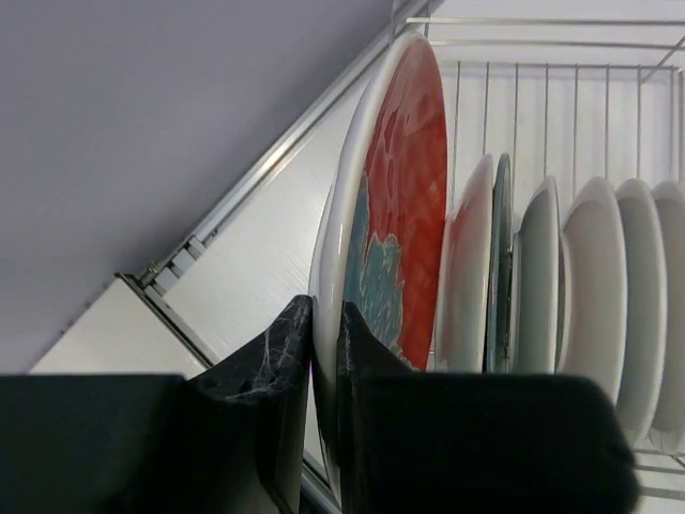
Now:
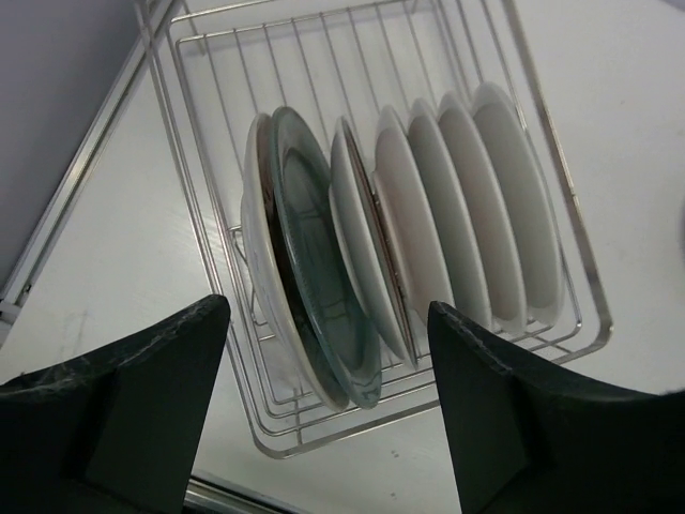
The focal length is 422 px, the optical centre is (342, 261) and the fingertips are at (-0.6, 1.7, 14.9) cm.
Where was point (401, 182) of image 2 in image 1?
[599, 261]
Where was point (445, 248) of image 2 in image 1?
[630, 346]
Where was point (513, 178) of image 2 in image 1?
out of view
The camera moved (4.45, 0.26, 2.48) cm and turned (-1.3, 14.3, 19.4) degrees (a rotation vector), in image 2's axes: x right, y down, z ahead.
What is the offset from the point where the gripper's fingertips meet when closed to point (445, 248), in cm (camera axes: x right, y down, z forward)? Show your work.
In image 1: (630, 346)
Lens distortion: small
Corrected for the turn = (630, 346) rotated by (1.3, -14.3, -19.4) degrees = (505, 255)
Parallax in x = 505 − 445 = 60 px
Pixels from centre = 505 − 342 = 163 px
Depth = (focal length × move right − pixels from centre × move ahead) ÷ parallax = (422 × 4.45 − 163 × 2.48) ÷ 60 = (1877.9 − 404.24) ÷ 60 = 1473.66 ÷ 60 = 24.6 cm
Right of the camera = (x − centre x) × depth ÷ focal length = (445 − 342) × 24.6 ÷ 422 = 6.0 cm
Down from the camera = (y − centre y) × depth ÷ focal length = (248 − 261) × 24.6 ÷ 422 = -0.8 cm
From the fingertips = (right, down, depth) − fingertips = (6.0, -0.8, 24.6) − (-0.6, 1.7, 14.9) = (6.6, -2.5, 9.7) cm
Between the fingers? no
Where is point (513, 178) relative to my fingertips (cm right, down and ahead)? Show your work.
In image 1: out of view, so can't triangulate
Depth ≈ 25.1 cm
Right of the camera = (x − centre x) × depth ÷ focal length = (513 − 342) × 25.1 ÷ 422 = 10.2 cm
Down from the camera = (y − centre y) × depth ÷ focal length = (178 − 261) × 25.1 ÷ 422 = -4.9 cm
From the fingertips = (right, down, depth) − fingertips = (10.2, -4.9, 25.1) − (-0.6, 1.7, 14.9) = (10.8, -6.6, 10.2) cm
Between the fingers? no
